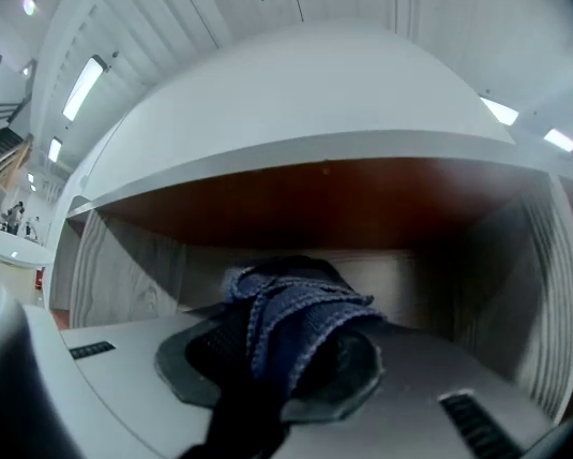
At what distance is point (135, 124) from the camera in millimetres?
593

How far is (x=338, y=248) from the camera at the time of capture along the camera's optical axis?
16.0 cm

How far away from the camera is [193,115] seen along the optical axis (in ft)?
1.23

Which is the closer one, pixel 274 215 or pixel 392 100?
pixel 274 215

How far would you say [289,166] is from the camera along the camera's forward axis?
4.9 cm

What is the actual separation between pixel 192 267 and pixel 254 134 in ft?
0.81

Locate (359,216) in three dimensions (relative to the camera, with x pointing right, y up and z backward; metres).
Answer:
(0.040, 0.007, -0.085)

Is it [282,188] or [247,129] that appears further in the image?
[247,129]

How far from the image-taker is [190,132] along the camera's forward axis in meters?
0.34

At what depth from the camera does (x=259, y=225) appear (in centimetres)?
11.0

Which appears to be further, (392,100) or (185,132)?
(185,132)

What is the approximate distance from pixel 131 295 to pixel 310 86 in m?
0.47

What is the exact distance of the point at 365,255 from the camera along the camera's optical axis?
157mm

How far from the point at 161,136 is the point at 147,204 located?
0.53 m

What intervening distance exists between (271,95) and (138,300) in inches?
17.41

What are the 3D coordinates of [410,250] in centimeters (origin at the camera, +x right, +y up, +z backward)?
(12.6, -2.2, -14.4)

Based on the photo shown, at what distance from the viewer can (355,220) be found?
0.09 m
